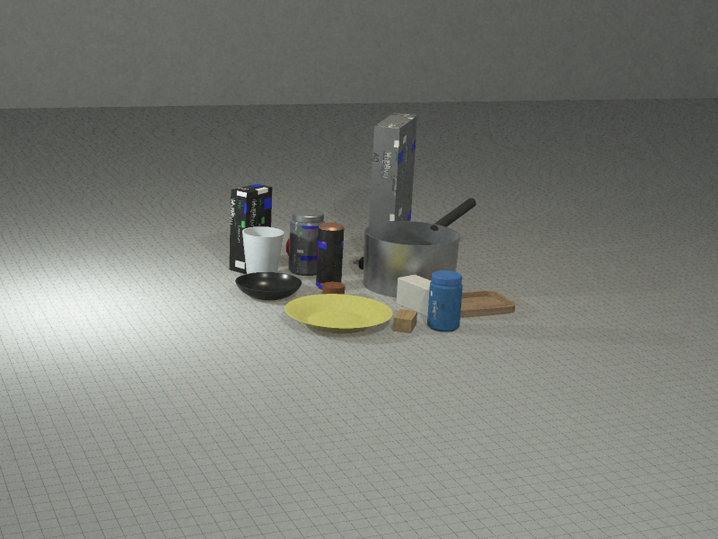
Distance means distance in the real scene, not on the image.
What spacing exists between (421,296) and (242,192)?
456 millimetres

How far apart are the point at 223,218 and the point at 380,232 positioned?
1.878 feet

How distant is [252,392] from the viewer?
205.5 centimetres

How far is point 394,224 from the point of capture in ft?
8.947

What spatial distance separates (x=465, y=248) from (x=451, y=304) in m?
0.626

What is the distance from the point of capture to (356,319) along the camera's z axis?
242.5 centimetres

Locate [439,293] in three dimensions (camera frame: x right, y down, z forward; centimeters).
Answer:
(15.1, 4.5, 236.7)

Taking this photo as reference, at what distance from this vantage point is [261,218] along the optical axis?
2.697 m

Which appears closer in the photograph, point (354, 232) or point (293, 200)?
point (354, 232)

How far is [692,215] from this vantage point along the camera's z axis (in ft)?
11.269

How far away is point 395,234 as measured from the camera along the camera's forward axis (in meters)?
2.734

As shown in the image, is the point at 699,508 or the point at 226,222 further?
the point at 226,222

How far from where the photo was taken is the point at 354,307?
2.475 metres

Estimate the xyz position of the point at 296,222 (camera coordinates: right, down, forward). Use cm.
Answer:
(-13.2, -10.0, 267.2)

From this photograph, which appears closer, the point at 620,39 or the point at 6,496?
the point at 6,496

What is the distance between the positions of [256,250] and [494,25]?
2841 millimetres

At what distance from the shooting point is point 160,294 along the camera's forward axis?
252.6 cm
